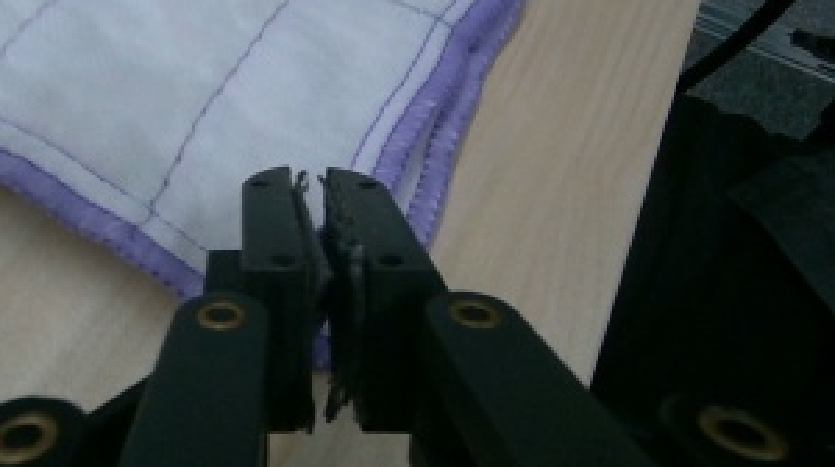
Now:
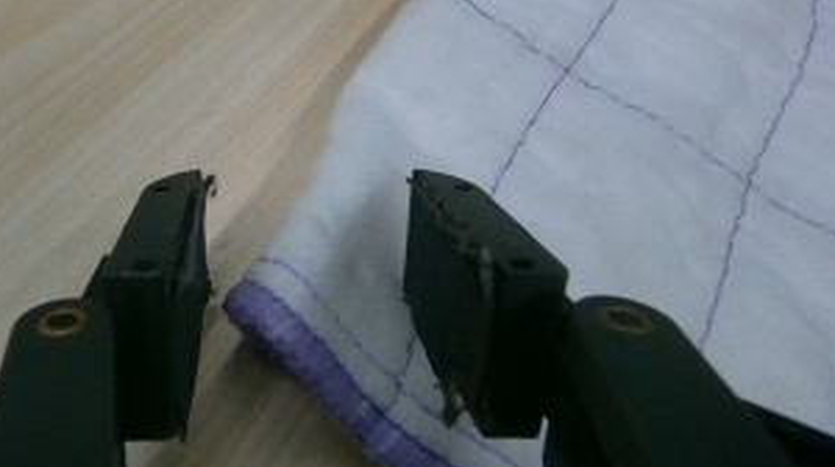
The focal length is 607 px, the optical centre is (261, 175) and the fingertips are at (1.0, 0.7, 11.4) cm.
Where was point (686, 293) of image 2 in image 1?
[227, 36]
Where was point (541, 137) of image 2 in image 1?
out of view
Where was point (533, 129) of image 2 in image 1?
out of view
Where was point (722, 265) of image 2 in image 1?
[267, 17]
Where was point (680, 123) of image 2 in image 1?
out of view
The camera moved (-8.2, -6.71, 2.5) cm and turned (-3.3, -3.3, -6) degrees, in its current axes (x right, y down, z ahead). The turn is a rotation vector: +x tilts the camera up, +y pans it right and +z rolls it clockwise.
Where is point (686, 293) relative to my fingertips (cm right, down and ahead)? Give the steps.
In image 1: (227, 36)
Lens distortion: small
With the camera's turn undone = (227, 36) rotated by (3.3, 3.3, 6) degrees = (278, -2)
Disparity in x = 278 − 686 = -408 px
Pixels from centre = 278 − 261 = 17 px
Depth = (focal length × move right − pixels from centre × move ahead) / disparity = (607 × (-8.2) − 17 × 2.5) / (-408) = (-4977.4 − 42.5) / (-408) = -5019.9 / (-408) = 12.3 cm
Right of the camera = (x − centre x) × depth / focal length = (686 − 261) × 12.3 / 607 = 8.6 cm
Down from the camera = (y − centre y) × depth / focal length = (293 − 175) × 12.3 / 607 = 2.4 cm
Offset = (right, down, depth) − fingertips = (8.6, 2.4, 12.3) − (1.0, 0.7, 11.4) = (7.6, 1.7, 0.9) cm
If I closed now, would that point be between the fingertips? no
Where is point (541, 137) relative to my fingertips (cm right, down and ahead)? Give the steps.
In image 1: out of view, so can't triangulate
Depth by eye ≈ 13.5 cm
Right of the camera = (x − centre x) × depth / focal length = (541 − 261) × 13.5 / 607 = 6.2 cm
Down from the camera = (y − centre y) × depth / focal length = (137 − 175) × 13.5 / 607 = -0.8 cm
Offset = (right, down, depth) − fingertips = (6.2, -0.8, 13.5) − (1.0, 0.7, 11.4) = (5.2, -1.5, 2.1) cm
If I closed now, would that point be between the fingertips? no
